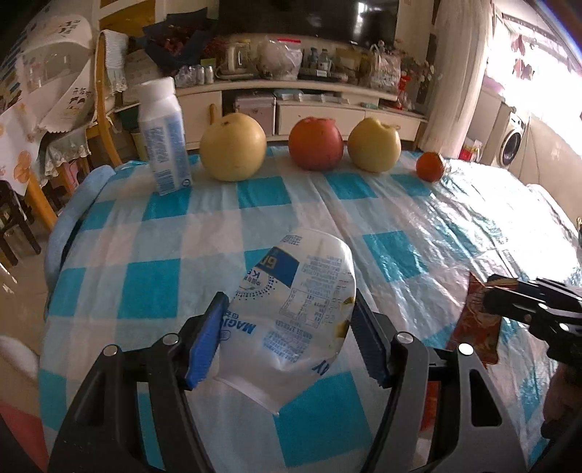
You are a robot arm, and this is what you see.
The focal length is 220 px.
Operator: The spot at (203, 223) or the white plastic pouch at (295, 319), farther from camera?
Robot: the spot at (203, 223)
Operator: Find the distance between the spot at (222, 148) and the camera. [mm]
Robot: ~221 mm
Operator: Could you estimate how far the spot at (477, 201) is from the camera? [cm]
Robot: ~29.2 cm
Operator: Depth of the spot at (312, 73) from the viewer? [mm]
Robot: ~1049 mm
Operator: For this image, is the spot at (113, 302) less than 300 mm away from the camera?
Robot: yes
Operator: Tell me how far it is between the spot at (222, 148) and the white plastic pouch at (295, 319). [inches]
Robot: ~7.7 in
